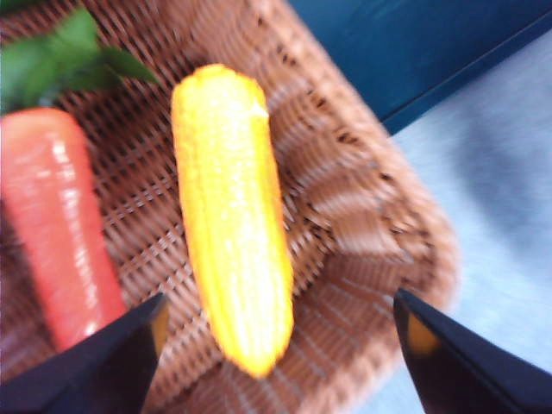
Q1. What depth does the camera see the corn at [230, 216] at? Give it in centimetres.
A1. It's about 16.3 centimetres away.

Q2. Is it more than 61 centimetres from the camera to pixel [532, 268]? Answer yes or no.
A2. No

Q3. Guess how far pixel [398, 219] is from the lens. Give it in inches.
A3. I'd estimate 7.0 inches.

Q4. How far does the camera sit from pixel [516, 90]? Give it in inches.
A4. Maybe 10.0 inches.

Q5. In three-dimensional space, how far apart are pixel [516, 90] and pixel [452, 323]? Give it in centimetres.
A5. roughly 21.8 centimetres

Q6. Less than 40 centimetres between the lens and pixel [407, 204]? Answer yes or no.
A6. Yes

